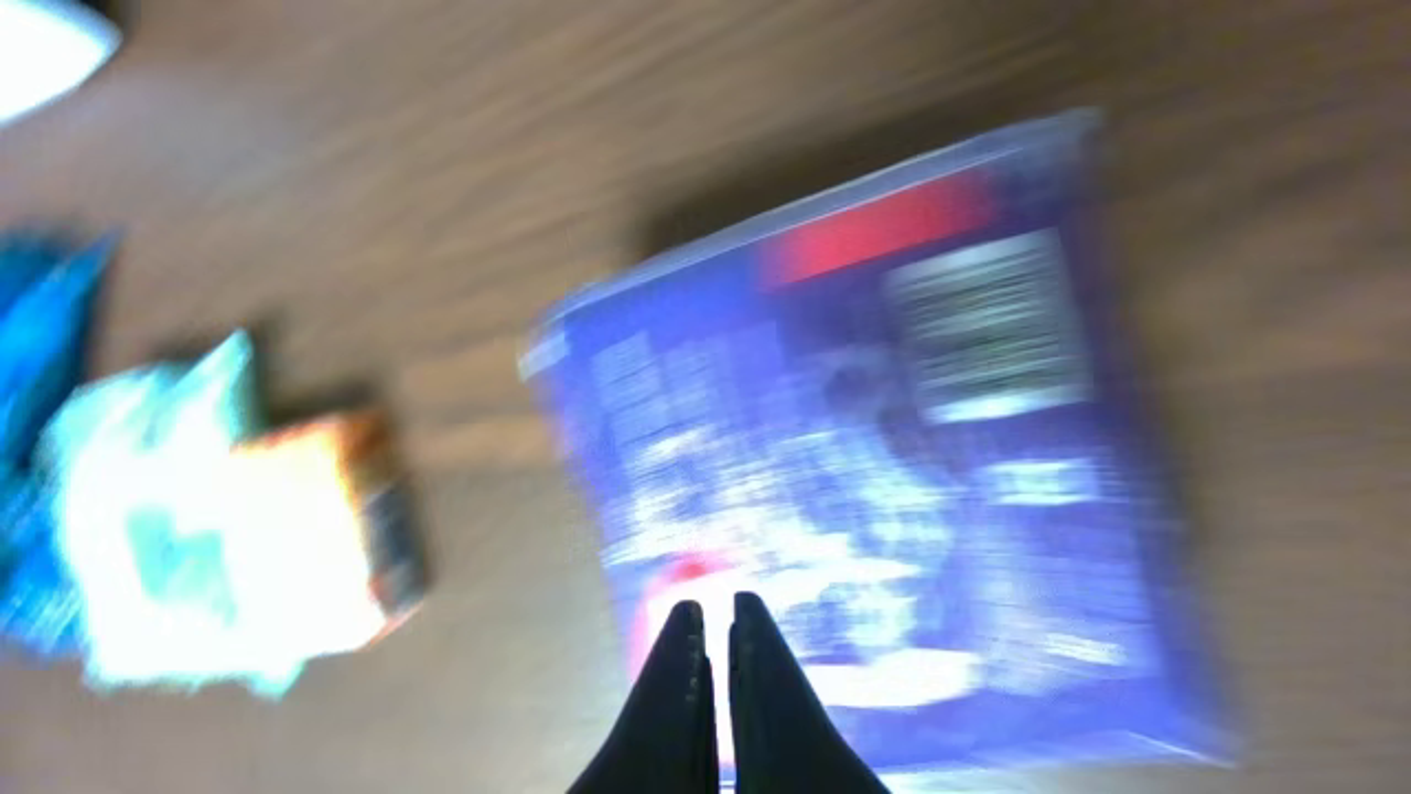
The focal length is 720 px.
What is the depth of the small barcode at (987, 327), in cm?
14.2
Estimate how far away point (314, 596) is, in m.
0.24
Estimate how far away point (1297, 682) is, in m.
0.17
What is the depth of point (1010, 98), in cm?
17.9
